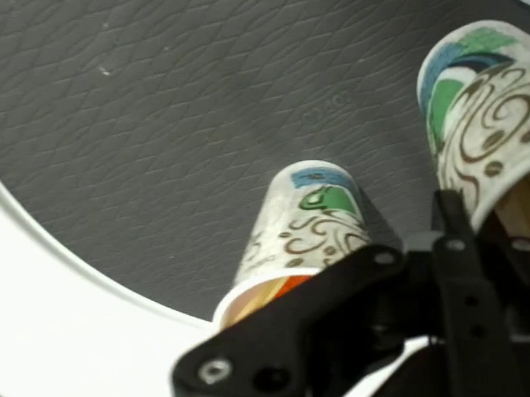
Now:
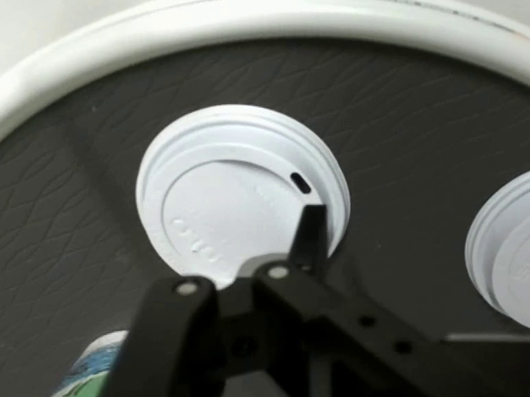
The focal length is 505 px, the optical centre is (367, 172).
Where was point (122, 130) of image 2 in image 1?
out of view
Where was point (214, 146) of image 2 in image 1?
out of view
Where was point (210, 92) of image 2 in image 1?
out of view
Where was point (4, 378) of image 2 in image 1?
[61, 159]
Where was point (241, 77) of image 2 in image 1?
out of view
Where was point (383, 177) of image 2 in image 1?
out of view
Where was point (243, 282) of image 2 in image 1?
on the gripper
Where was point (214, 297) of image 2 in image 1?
on the gripper
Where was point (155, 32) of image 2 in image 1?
out of view
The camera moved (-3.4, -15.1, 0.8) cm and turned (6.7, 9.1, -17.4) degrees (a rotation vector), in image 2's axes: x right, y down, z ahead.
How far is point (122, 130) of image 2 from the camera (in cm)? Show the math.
Match in image 1: out of view, so can't triangulate
Depth by eye ~ 21.0 cm
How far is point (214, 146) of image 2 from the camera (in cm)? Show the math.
Match in image 1: out of view, so can't triangulate
Depth by eye ~ 19.4 cm
